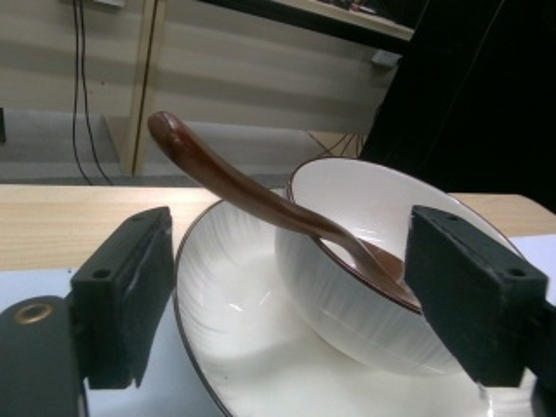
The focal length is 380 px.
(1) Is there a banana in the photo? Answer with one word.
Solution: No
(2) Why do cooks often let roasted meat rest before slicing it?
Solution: Resting helps the meat hold on to its juices when it is cut.
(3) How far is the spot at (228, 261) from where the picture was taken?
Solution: Close to 0.199 metres.
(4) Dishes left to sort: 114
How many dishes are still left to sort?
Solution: 114 dishes
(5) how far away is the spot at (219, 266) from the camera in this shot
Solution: Roughly 0.193 metres.
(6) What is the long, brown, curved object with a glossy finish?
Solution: It is a spoon that looks like it's made of wood.
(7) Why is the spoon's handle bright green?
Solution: It isn't green; it's brown.
